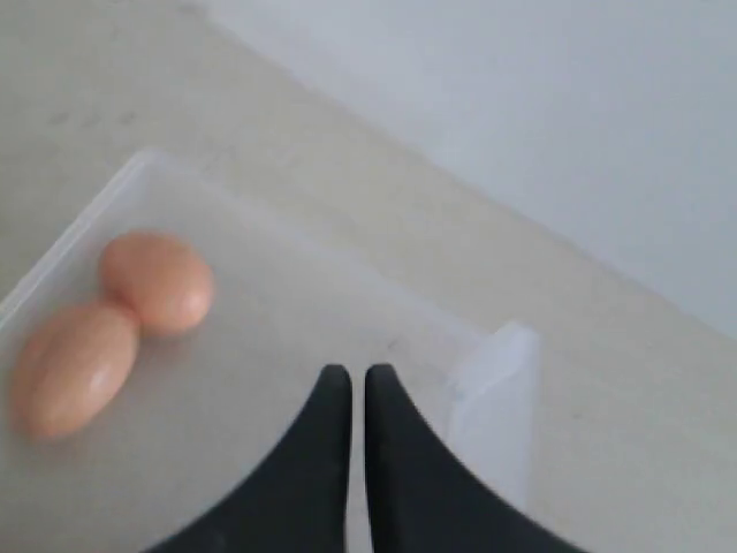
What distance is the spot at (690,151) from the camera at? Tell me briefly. Looks like 0.426 meters.
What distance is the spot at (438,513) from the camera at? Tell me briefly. Looks like 0.069 meters.
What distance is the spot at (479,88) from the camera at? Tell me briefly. Looks like 0.432 meters.
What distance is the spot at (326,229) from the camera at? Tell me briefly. Looks like 0.408 meters.
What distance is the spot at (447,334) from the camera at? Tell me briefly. Looks like 0.405 meters.
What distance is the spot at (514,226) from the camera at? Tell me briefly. Looks like 0.515 meters.
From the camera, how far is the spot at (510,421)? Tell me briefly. Roughly 0.389 meters from the viewpoint.
